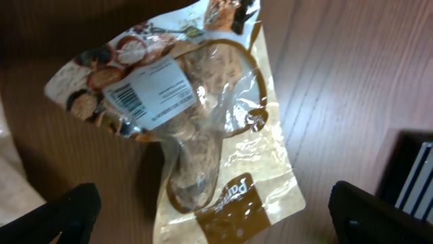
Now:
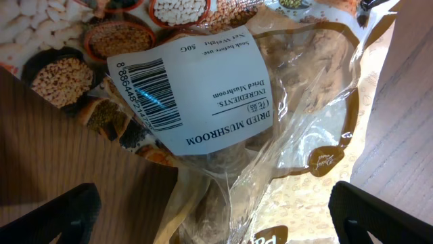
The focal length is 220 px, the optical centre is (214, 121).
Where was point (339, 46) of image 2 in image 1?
[225, 50]
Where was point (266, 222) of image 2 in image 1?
[233, 172]
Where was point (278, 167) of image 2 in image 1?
[224, 129]
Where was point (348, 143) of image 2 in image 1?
[265, 104]
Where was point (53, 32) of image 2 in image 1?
[75, 84]
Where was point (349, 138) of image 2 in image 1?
[265, 100]
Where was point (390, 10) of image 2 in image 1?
[256, 20]
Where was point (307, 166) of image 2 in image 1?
[246, 126]
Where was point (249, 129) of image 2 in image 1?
[182, 105]
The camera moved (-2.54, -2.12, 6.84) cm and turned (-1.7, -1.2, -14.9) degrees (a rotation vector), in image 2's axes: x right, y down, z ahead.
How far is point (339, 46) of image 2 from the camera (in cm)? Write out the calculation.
Match in image 1: (225, 50)
Lens distortion: small
Corrected for the turn = (225, 50) rotated by (1.7, 1.2, 14.9) degrees = (249, 49)
Shift in x = 249 - 339 = -90 px
Pixels from centre = 249 - 214 = 35 px
Depth = (focal length * move right - pixels from centre * move ahead) / shift = (220 * (-2.54) - 35 * 6.84) / (-90) = (-558.8 - 239.4) / (-90) = -798.2 / (-90) = 8.9 cm
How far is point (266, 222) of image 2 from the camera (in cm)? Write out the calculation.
Match in image 1: (233, 172)
Lens distortion: small
Corrected for the turn = (233, 172) rotated by (1.7, 1.2, 14.9) degrees = (225, 169)
Shift in y = 169 - 222 = -53 px
Pixels from centre = 169 - 121 = 48 px
Depth = (focal length * move down - pixels from centre * move ahead) / shift = (220 * (-2.12) - 48 * 6.84) / (-53) = (-466.4 - 328.32) / (-53) = -794.72 / (-53) = 15.0 cm
